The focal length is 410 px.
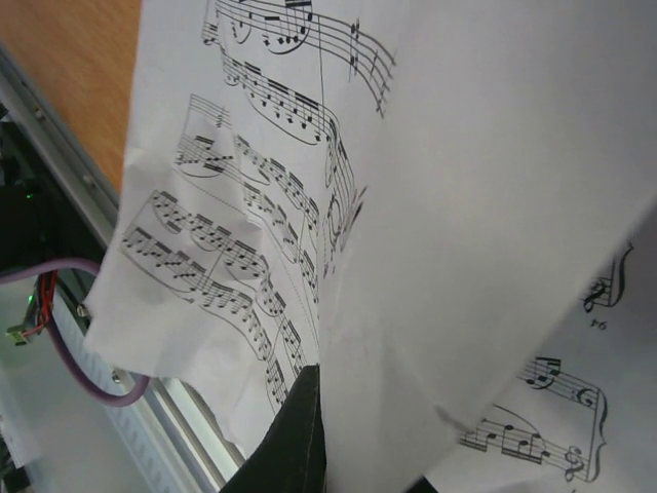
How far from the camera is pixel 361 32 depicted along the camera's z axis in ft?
0.38

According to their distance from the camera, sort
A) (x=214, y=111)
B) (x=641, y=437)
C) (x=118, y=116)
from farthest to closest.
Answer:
(x=118, y=116)
(x=214, y=111)
(x=641, y=437)

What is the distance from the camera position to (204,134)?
0.17m

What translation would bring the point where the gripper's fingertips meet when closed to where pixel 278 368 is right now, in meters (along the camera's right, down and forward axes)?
(-0.019, 0.016, 0.066)

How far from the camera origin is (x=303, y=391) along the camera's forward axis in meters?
0.08

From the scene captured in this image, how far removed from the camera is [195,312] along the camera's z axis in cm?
17.8

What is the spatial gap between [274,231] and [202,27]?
0.09 meters

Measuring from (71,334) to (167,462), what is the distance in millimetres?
125

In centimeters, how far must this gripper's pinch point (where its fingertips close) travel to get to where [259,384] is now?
8.1

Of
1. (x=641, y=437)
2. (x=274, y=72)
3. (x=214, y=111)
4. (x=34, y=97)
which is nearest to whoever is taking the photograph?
(x=641, y=437)

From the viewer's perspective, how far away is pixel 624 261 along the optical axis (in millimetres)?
85

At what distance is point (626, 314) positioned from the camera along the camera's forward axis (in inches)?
3.39

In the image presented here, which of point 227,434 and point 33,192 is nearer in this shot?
point 227,434

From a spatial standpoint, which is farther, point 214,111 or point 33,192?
point 33,192

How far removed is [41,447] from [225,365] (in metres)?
0.46

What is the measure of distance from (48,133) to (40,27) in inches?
2.77

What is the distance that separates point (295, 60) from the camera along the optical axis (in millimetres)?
135

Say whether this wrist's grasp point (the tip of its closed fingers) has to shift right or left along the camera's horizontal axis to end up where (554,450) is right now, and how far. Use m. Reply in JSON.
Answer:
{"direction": "right", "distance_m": 0.057}

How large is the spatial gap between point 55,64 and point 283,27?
0.21 m

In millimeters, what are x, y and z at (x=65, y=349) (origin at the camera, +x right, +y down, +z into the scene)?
(-177, 72, 271)

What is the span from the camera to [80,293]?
27.6 cm

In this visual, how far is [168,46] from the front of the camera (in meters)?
0.17

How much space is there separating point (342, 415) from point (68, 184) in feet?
0.94

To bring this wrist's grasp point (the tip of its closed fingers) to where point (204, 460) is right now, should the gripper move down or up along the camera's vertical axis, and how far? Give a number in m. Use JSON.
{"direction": "down", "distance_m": 0.088}

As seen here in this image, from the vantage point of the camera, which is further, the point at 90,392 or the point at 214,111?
the point at 90,392

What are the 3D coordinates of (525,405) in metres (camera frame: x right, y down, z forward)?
(0.051, 0.041, 0.102)

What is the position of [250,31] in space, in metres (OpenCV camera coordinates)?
(-0.027, -0.076, 0.144)
